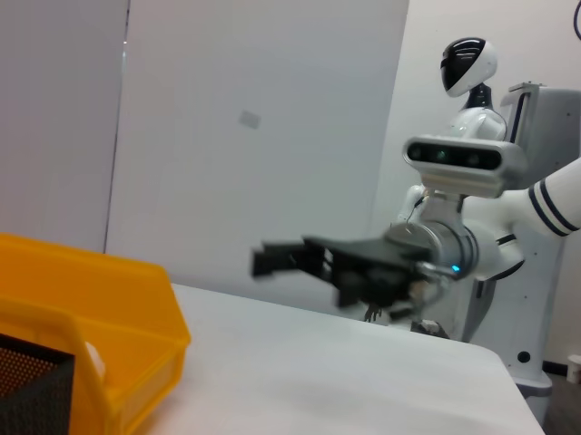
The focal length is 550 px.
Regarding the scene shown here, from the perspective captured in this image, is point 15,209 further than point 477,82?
No

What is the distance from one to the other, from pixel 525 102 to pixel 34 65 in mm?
1712

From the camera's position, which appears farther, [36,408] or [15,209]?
[15,209]

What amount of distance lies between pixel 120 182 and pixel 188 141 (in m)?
0.13

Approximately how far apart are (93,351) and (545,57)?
2.62m

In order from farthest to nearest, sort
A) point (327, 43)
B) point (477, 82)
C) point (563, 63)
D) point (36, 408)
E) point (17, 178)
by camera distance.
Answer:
point (563, 63) > point (477, 82) > point (327, 43) > point (17, 178) > point (36, 408)

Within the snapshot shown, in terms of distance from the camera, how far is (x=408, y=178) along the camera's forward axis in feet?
8.63

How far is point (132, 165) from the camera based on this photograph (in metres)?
0.86

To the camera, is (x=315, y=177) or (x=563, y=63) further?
(x=563, y=63)

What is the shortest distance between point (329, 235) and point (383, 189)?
1857 millimetres

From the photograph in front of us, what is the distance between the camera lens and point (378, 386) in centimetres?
60.4

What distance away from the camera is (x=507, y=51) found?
2.56 meters

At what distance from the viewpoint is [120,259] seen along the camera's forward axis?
497 mm

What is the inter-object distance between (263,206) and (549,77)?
2.21 m

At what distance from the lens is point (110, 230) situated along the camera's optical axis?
87.5 centimetres

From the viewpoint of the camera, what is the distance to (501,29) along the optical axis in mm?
2560

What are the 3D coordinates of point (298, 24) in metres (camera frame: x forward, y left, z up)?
(0.805, -0.020, 0.284)

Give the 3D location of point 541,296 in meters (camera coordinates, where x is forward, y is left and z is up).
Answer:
(2.048, -0.943, -0.283)

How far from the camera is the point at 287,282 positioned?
33.87 inches

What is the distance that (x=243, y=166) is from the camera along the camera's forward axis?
0.84m

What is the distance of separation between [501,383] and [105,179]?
2.027 feet

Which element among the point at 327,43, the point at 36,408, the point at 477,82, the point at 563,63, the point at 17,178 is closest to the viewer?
the point at 36,408

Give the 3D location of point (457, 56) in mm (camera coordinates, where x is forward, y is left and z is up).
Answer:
(2000, -622, 588)
